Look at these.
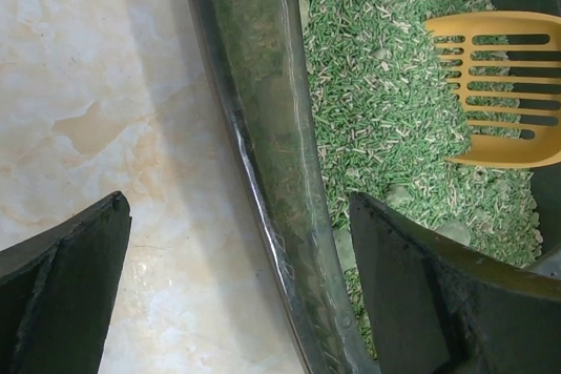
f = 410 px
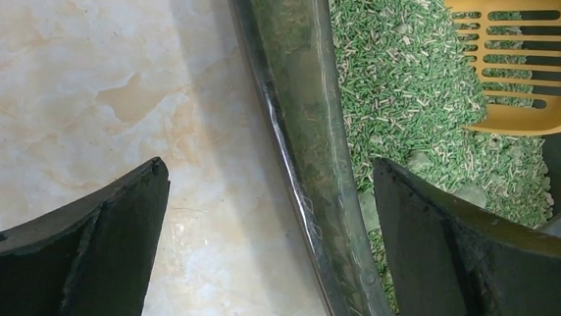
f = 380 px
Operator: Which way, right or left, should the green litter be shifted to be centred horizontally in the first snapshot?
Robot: Left
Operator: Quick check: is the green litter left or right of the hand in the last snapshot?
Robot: Right
